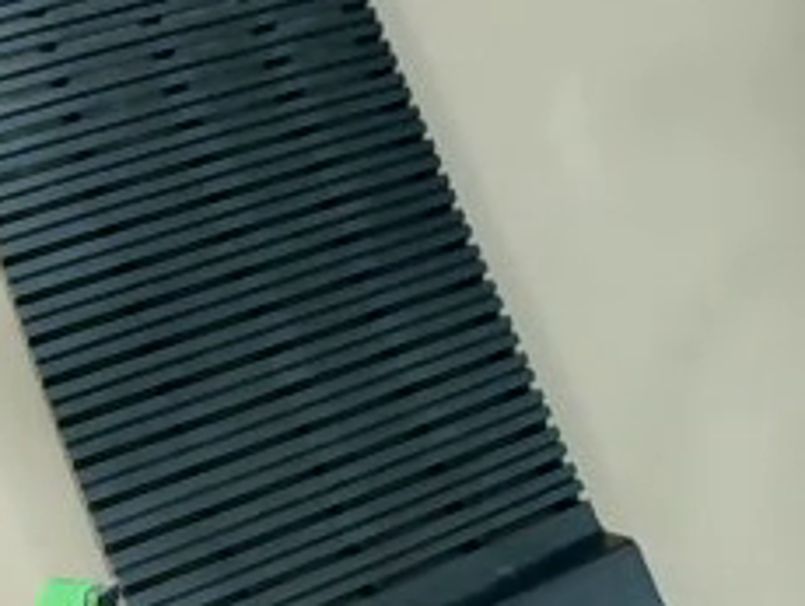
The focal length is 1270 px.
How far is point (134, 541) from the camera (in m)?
0.426
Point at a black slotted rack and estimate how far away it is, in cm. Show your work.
Position in the image: (222, 124)
Opposite edges: (0, 268), (406, 88)
Size in pixels = √((406 - 0)² + (268 - 88)²) = 444 px
Actual size ≈ 17.7 cm
Depth = focal length · actual size / size in pixels = 1270 · 17.7 / 444 = 50.6 cm
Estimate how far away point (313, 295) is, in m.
0.475
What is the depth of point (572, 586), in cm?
44.5
